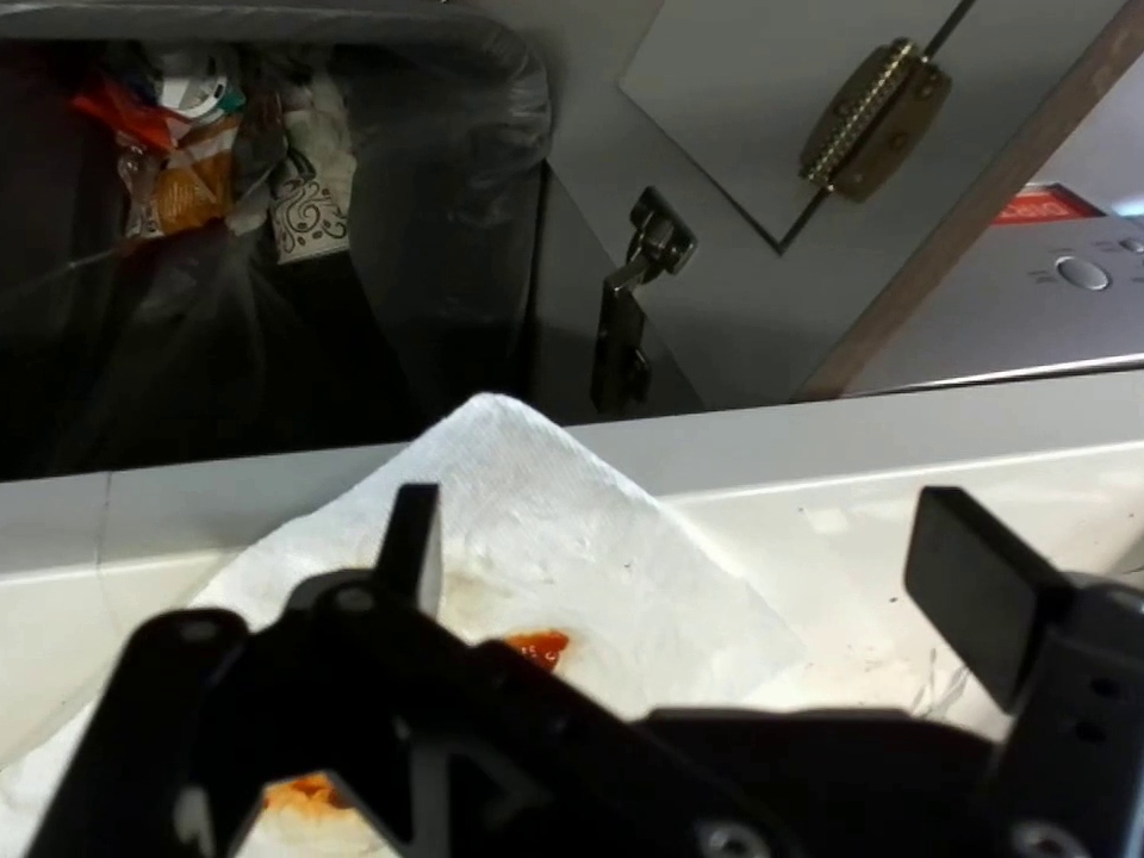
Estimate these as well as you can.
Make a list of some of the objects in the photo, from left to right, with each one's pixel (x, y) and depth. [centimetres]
1. orange snack wrapper: [186, 188]; 67.9 cm
2. metal cabinet latch: [661, 243]; 40.5 cm
3. brass hinge: [869, 129]; 31.0 cm

